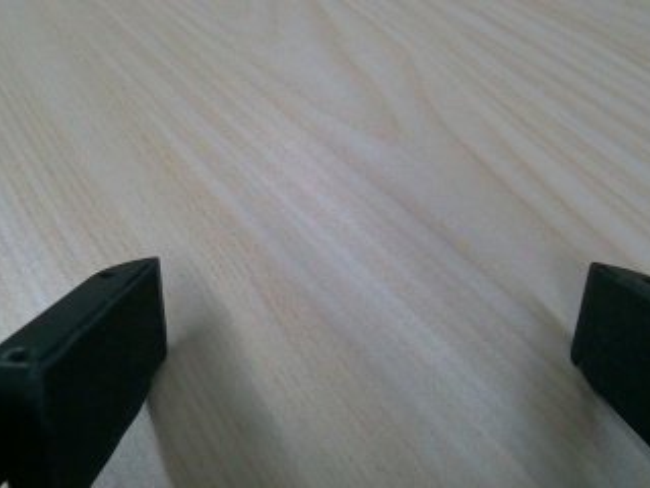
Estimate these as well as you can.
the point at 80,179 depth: 121 millimetres.
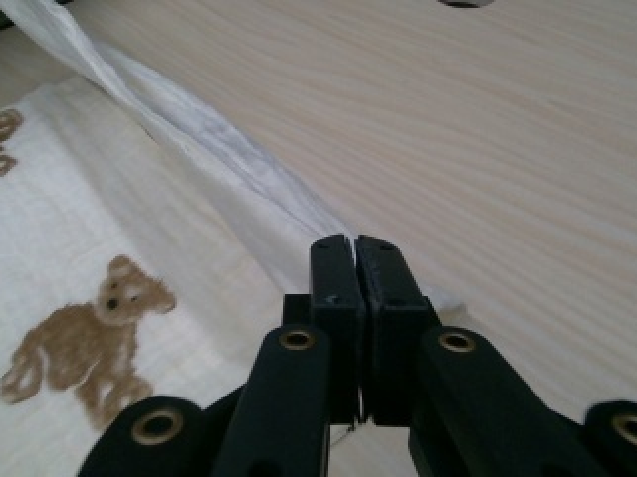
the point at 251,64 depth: 293 millimetres.
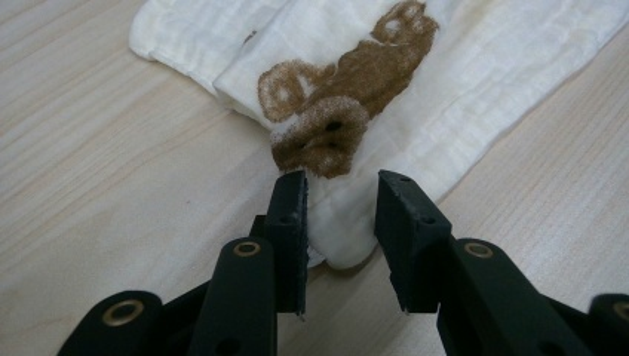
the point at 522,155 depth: 120 millimetres.
